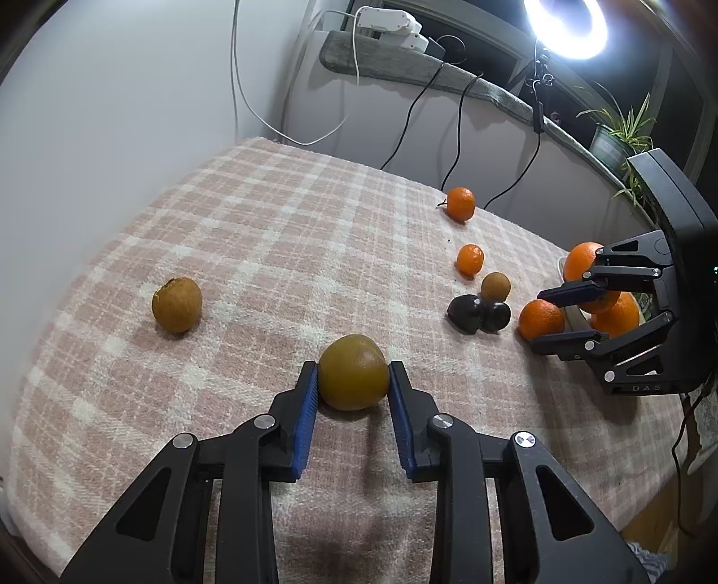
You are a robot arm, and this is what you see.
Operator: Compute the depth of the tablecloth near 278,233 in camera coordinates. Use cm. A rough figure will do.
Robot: 19 cm from the camera.
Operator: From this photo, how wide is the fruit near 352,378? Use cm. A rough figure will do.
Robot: 3 cm, roughly.
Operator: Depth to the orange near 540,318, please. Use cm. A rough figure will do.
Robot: Depth: 17 cm.
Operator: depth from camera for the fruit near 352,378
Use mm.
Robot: Maybe 104 mm.
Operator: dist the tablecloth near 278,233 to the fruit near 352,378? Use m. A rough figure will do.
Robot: Roughly 0.13 m.
